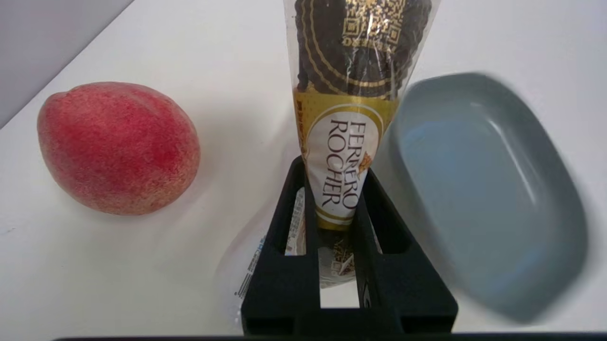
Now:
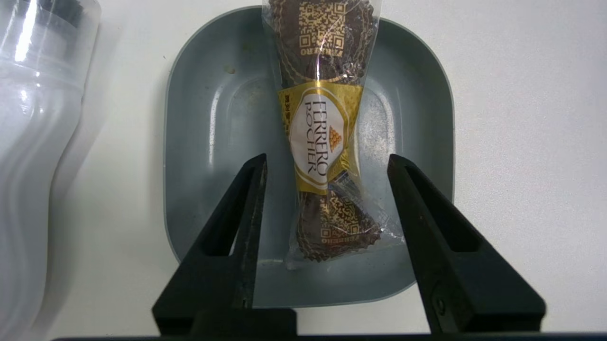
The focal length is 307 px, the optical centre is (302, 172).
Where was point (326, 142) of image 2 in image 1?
moved
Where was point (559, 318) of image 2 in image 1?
out of view
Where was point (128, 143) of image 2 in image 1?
hidden
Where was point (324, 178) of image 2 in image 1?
moved
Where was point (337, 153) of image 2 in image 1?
moved
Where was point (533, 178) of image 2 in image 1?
out of view
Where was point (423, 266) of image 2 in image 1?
on the gripper
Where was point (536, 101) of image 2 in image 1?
out of view
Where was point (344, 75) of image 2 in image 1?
moved
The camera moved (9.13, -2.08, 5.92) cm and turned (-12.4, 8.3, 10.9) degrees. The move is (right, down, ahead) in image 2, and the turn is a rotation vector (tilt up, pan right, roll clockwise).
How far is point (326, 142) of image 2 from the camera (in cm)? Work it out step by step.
Same point in image 1: it moved, so can't triangulate
Estimated depth ≈ 12.2 cm
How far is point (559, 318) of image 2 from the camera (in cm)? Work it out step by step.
Same point in image 1: out of view, so can't triangulate
Estimated depth ≈ 18.4 cm
